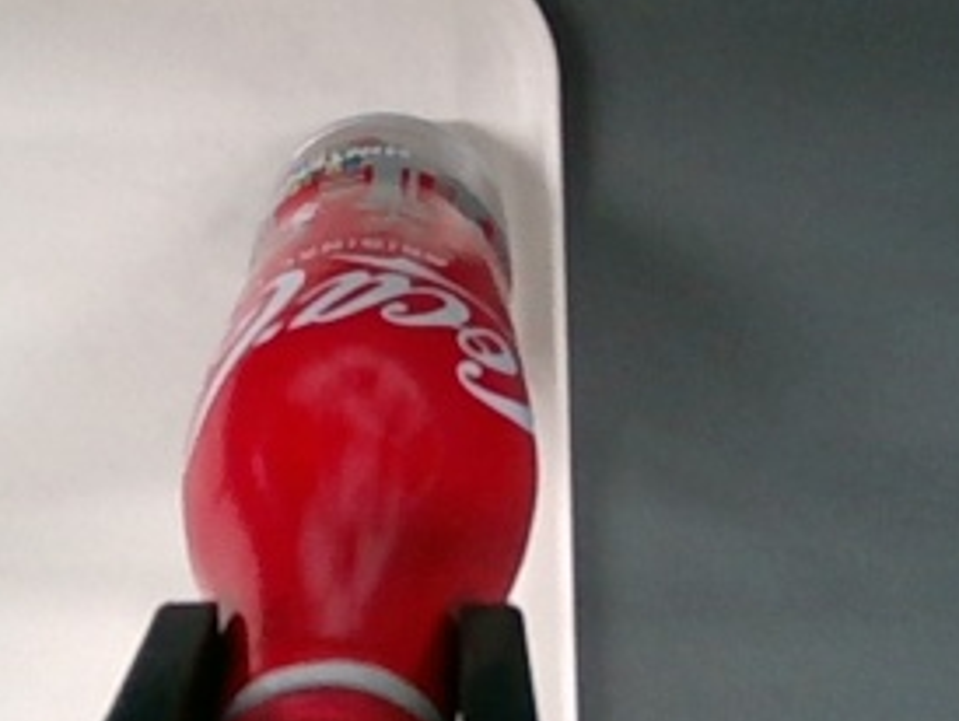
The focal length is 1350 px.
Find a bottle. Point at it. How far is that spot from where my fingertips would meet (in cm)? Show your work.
Where the fingertips would meet: pixel (320, 682), depth ≈ 15.5 cm
Bottle: pixel (362, 463), depth ≈ 16.9 cm
Forward = object depth − fingertip depth = 16.9 − 15.5 = 1.4 cm
Right of the fingertips ≈ 0.4 cm
Down from the fingertips ≈ -2.3 cm
Straight-line distance = √(forward² + right² + down²) = √(1.4² + 0.4² + (-2.3)²) = 2.7 cm
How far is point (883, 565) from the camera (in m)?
0.312
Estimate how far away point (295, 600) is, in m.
0.152
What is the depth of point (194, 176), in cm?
31.2
